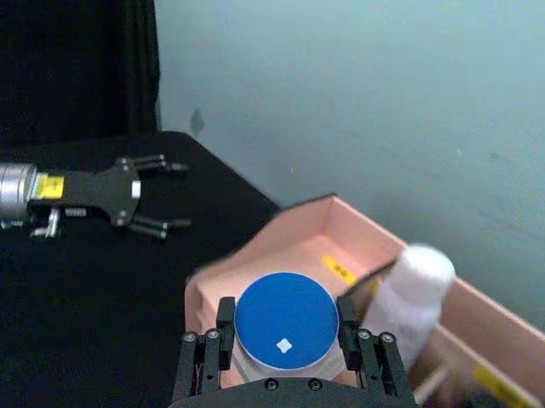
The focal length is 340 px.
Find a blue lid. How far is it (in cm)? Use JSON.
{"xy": [285, 320], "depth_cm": 15.1}
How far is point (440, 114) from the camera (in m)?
0.360
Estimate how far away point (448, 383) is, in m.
0.257
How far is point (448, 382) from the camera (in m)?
0.257
